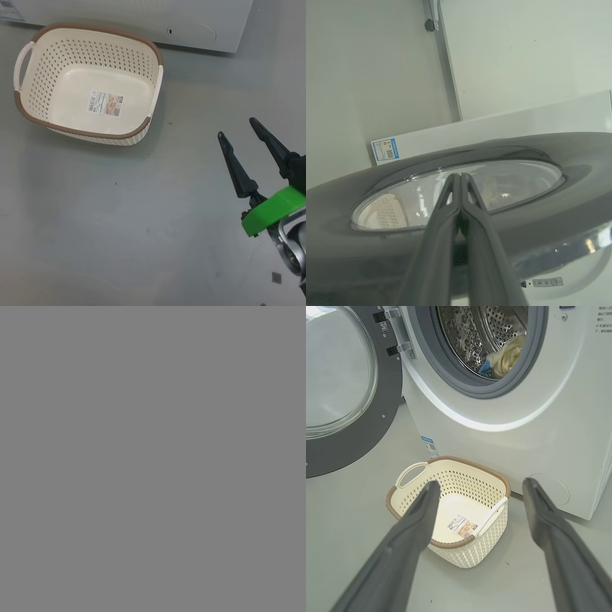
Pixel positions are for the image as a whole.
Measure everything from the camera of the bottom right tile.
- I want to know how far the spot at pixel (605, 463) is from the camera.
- Its depth is about 36.2 cm.
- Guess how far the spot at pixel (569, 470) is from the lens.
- Around 42.3 cm.
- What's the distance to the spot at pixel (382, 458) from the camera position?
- Maybe 99.7 cm.
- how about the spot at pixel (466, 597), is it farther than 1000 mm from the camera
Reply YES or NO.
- NO
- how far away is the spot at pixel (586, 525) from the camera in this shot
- Approximately 50.0 cm.
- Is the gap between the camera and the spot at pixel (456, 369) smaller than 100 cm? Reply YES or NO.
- YES
